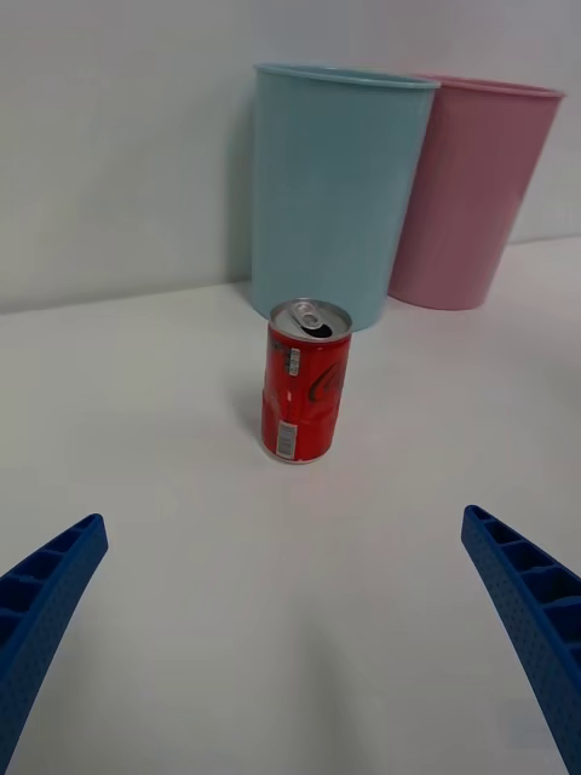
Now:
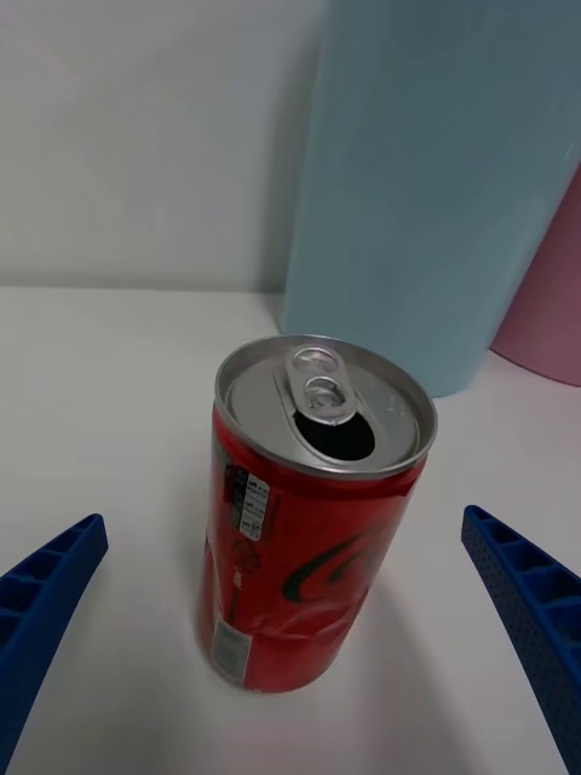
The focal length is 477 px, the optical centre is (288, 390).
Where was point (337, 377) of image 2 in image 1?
[312, 312]
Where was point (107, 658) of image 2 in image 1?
[228, 463]
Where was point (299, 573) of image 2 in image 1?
[313, 386]
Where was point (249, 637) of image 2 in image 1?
[296, 426]
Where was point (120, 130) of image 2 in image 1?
[128, 191]
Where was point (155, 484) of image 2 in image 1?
[216, 398]
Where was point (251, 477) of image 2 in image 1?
[292, 348]
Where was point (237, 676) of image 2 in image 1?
[291, 454]
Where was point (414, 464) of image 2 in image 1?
[347, 335]
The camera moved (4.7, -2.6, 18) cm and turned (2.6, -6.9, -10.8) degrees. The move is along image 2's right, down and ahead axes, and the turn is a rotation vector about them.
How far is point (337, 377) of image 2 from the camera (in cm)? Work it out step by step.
Same point in image 1: (312, 312)
Lens distortion: small
With the camera's turn undone = (312, 312) rotated by (-2.6, 6.9, 10.8) degrees = (382, 344)
Disparity in x = 382 − 337 = 45 px
Pixels from centre = 382 − 288 = 94 px
Depth = (focal length × move right − pixels from centre × move ahead) ÷ disparity = (477 × 4.7 − 94 × 18) ÷ 45 = (2241.9 − 1692) ÷ 45 = 549.9 ÷ 45 = 12.2 cm
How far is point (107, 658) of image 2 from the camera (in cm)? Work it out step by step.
Same point in image 1: (228, 463)
Lens distortion: small
With the camera's turn undone = (228, 463) rotated by (-2.6, 6.9, 10.8) degrees = (271, 477)
Disparity in y = 477 − 658 = -181 px
Pixels from centre = 477 − 390 = 87 px
Depth = (focal length × move down − pixels from centre × move ahead) ÷ disparity = (477 × (-2.6) − 87 × 18) ÷ (-181) = (-1240.2 − 1566) ÷ (-181) = -2806.2 ÷ (-181) = 15.5 cm
